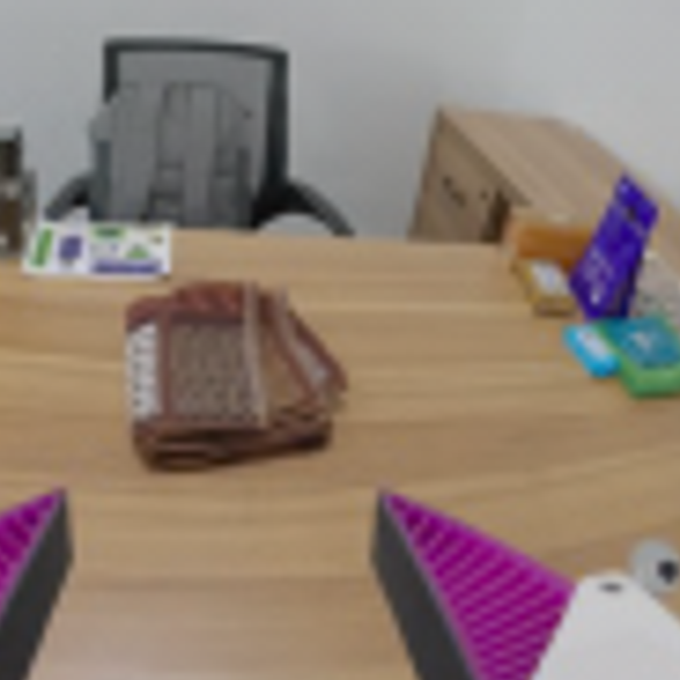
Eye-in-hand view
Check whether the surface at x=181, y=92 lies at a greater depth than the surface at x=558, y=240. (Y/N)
Y
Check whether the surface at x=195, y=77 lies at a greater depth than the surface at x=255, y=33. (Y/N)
N
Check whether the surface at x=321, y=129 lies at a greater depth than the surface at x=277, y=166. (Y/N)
Y
